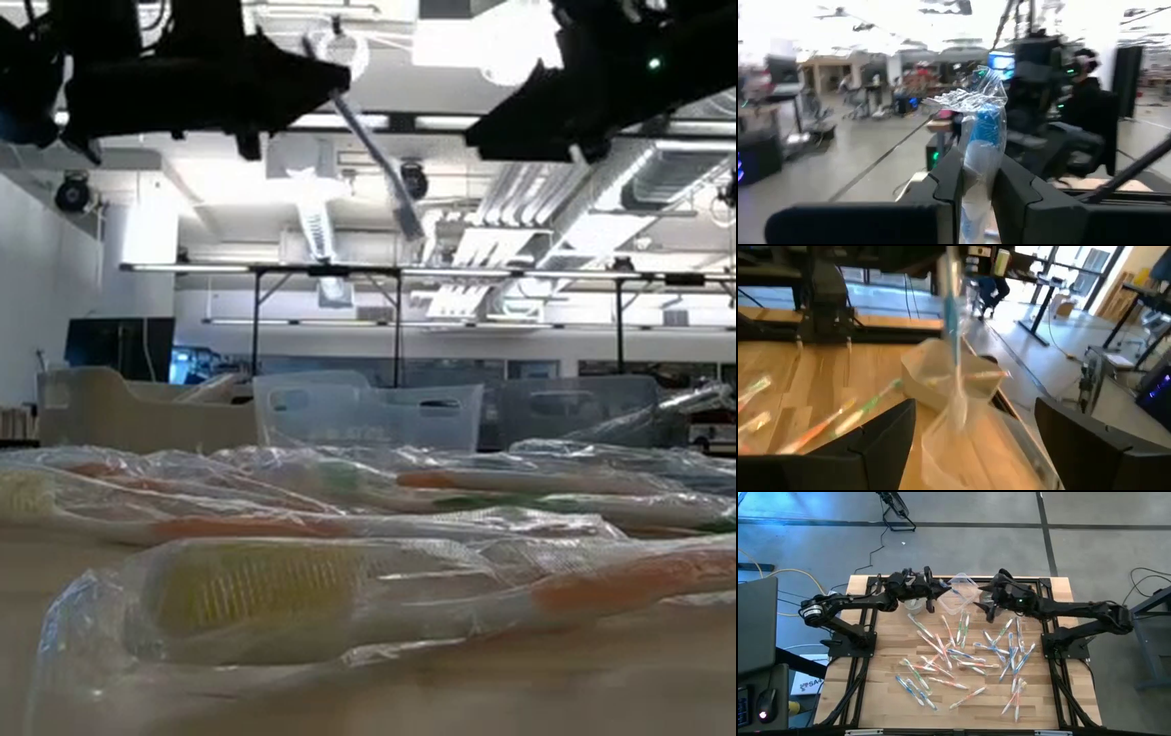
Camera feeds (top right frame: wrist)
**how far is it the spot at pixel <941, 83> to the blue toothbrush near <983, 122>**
roughly 5.32 meters

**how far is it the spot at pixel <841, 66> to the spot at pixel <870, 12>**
roughly 1.43 meters

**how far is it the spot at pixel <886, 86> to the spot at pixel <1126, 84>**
roughly 5.36 meters

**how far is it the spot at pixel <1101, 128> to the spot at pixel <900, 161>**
roughly 2.55 meters

